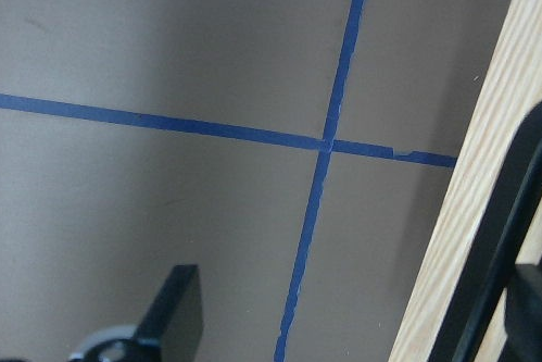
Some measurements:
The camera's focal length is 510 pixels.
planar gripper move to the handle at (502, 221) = Right by 3.7cm; up by 2.7cm
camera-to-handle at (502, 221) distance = 13.0cm
